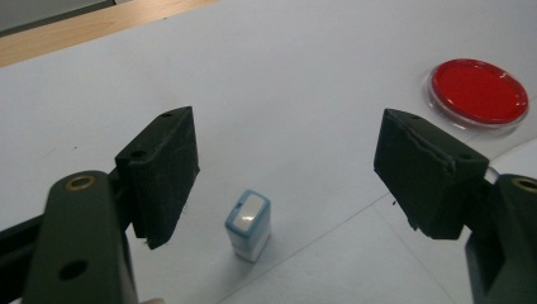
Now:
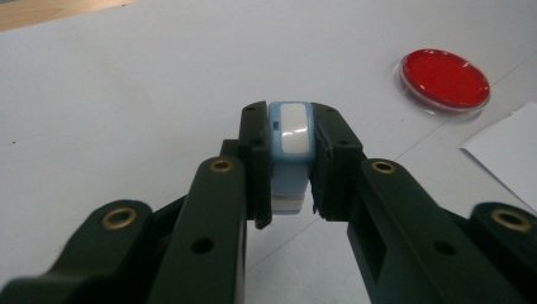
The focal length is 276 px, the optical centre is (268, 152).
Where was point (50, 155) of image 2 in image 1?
[102, 159]
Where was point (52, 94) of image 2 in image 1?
[104, 104]
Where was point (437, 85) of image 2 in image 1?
[467, 99]
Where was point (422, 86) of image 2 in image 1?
[450, 100]
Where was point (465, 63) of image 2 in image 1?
[502, 74]
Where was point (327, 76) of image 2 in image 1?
[353, 88]
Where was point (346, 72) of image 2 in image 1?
[372, 84]
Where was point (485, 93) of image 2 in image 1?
[522, 108]
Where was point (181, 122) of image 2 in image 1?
[213, 132]
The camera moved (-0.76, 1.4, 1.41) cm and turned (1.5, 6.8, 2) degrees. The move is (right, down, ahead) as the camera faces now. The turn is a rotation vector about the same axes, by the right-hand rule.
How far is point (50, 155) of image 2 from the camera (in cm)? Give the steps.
Match in image 1: (102, 159)
Lens distortion: small
Corrected for the turn = (102, 159) rotated by (-1.5, -6.8, -2) degrees = (54, 174)
Shift in y = 174 - 155 = 19 px
Pixels from centre = 174 - 152 = 22 px
Depth = (focal length * move down - pixels from centre * move ahead) / shift = (276 * 1.4 - 22 * 1.41) / 19 = (386.4 - 31.02) / 19 = 355.38 / 19 = 18.7 cm
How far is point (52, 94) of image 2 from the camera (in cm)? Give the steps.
Match in image 1: (104, 104)
Lens distortion: small
Corrected for the turn = (104, 104) rotated by (-1.5, -6.8, -2) degrees = (55, 115)
Shift in y = 115 - 94 = 21 px
Pixels from centre = 115 - 152 = -37 px
Depth = (focal length * move down - pixels from centre * move ahead) / shift = (276 * 1.4 - (-37) * 1.41) / 21 = (386.4 - (-52.17)) / 21 = 438.57 / 21 = 20.9 cm
